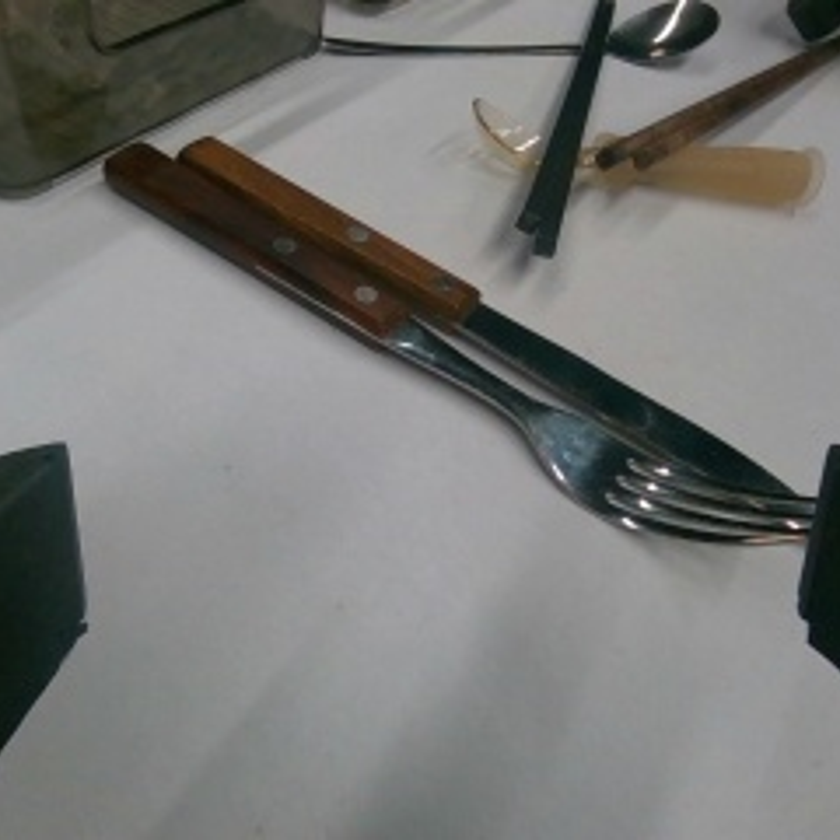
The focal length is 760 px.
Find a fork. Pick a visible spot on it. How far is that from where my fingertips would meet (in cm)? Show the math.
Where the fingertips would meet: at (436, 470), depth ≈ 11.4 cm
Fork: at (645, 495), depth ≈ 17.4 cm
Forward = object depth - fingertip depth = 17.4 - 11.4 = 6.0 cm
Right of the fingertips ≈ 5.3 cm
Down from the fingertips ≈ 1.0 cm
Straight-line distance = sqrt(forward^2 + right^2 + down^2) = sqrt(6.0^2 + 5.3^2 + 1.0^2) = 8.1 cm
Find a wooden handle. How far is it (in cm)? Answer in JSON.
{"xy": [435, 292], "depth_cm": 19.9}
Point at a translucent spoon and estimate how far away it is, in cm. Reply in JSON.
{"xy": [761, 176], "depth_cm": 26.4}
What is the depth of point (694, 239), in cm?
25.1
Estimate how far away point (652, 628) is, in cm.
15.8
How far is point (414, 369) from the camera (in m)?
0.194
